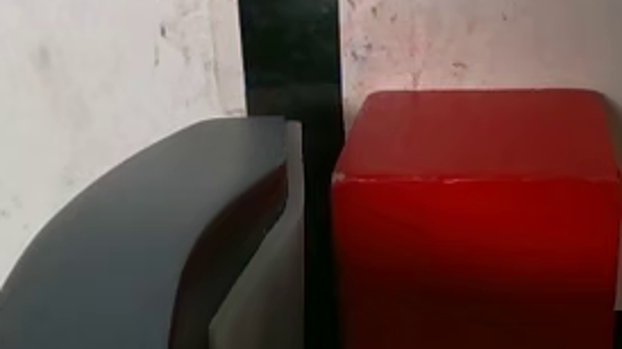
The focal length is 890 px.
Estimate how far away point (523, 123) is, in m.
0.136
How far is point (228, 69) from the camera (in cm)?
16.2
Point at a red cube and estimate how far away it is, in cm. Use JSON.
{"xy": [475, 198], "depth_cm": 12.1}
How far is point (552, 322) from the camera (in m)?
0.126
